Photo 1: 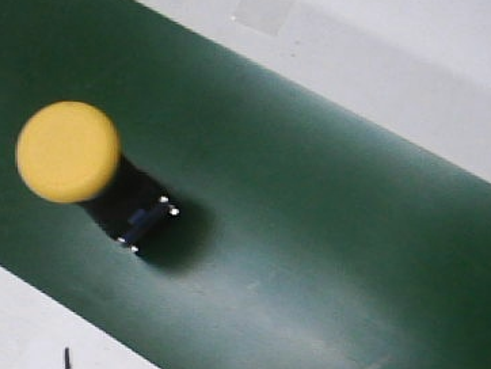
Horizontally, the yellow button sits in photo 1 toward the left.
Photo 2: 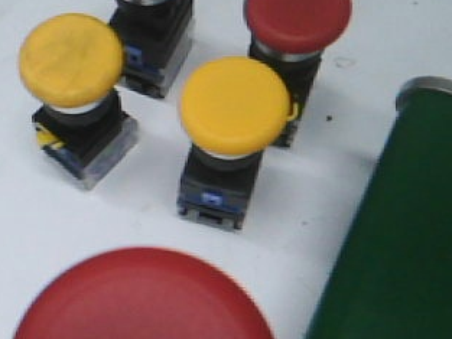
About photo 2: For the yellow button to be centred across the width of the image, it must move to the right.
